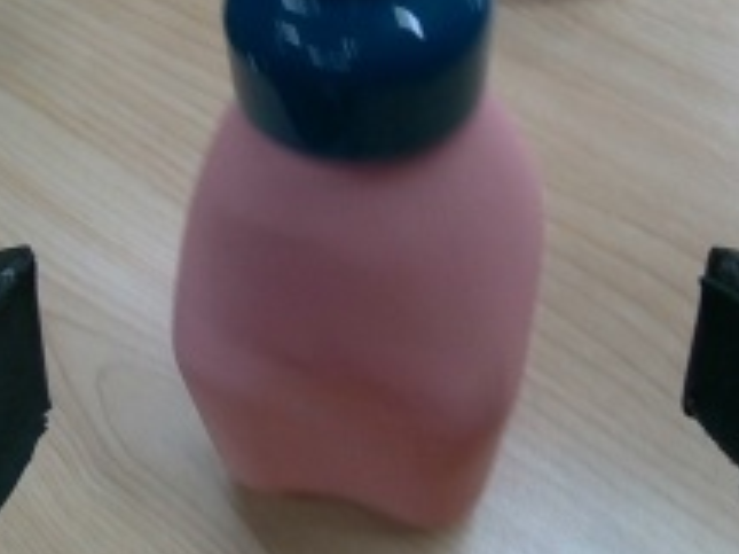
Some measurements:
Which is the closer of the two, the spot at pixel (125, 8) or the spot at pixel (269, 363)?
spot at pixel (269, 363)
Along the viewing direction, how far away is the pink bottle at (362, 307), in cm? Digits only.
11.6
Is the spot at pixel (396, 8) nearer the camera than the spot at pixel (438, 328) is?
yep
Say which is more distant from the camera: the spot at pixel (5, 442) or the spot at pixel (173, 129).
spot at pixel (173, 129)
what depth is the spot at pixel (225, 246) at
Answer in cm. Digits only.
11.7
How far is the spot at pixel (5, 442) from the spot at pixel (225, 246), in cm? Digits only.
4.7
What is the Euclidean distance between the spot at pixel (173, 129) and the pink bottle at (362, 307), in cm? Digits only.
17.5
